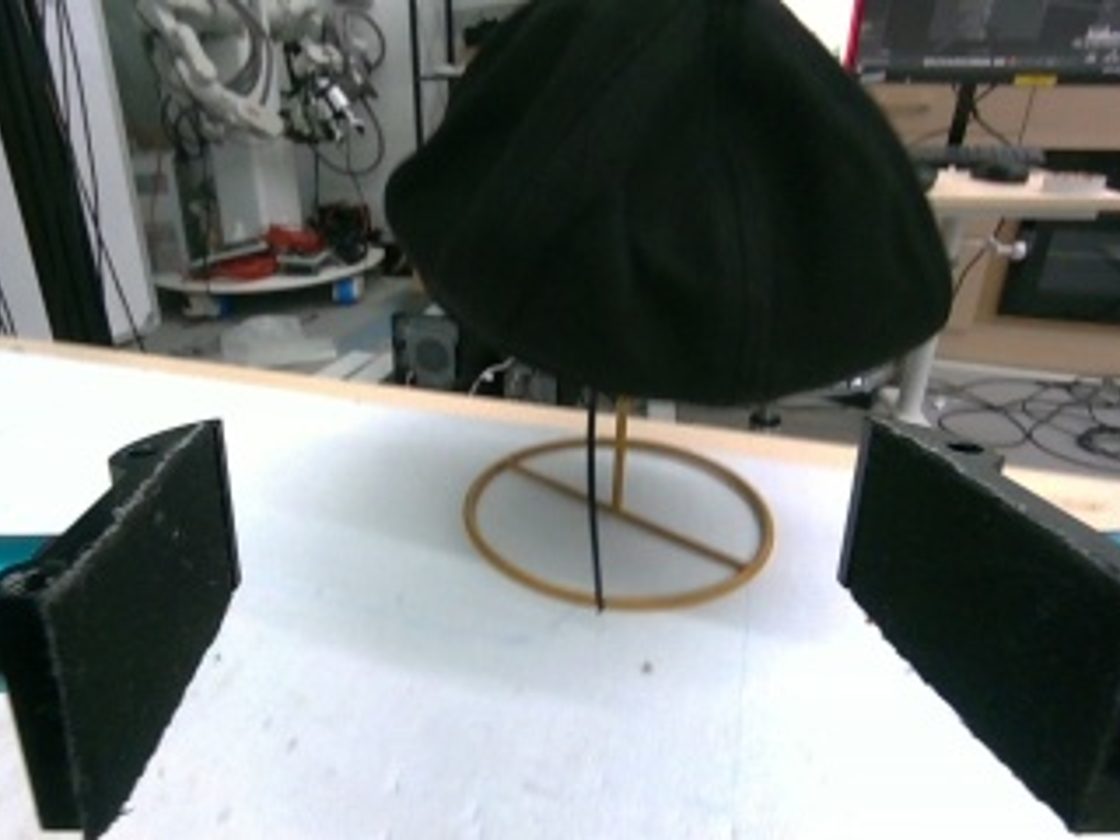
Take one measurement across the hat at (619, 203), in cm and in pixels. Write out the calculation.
Actual span ≈ 19.3 cm
Edge pixels: (386, 203), (929, 203)
Span in pixels = 929 - 386 = 543 px
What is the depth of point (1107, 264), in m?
2.081
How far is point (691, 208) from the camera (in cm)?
24.5
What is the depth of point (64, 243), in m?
1.370
